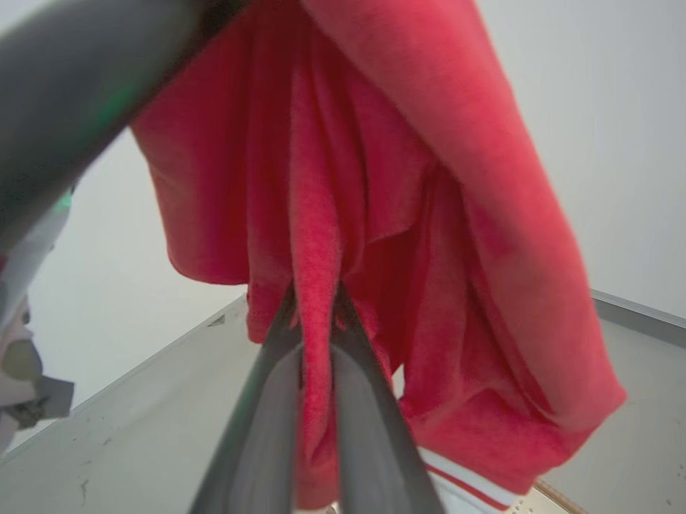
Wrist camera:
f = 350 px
Q1. What's the depth of the point at <594, 270> in this frame?
A1. 70.3 centimetres

Q2. What's the depth of the point at <586, 200> in this frame?
A2. 65.6 centimetres

Q3. What's the depth of the point at <528, 64> in this frame?
A3. 60.5 centimetres

Q4. What's the depth of the point at <628, 298> in this frame?
A4. 69.1 centimetres

Q5. What's the depth of the point at <142, 442> in this frame?
A5. 61.4 centimetres

Q6. What's the depth of the point at <599, 171> in this frame?
A6. 62.2 centimetres

Q7. How far is the point at <83, 374> to the point at <599, 171>?
A7. 101.0 centimetres

Q8. Find the distance between the point at <83, 374> and the camera.
A8. 63.0 centimetres

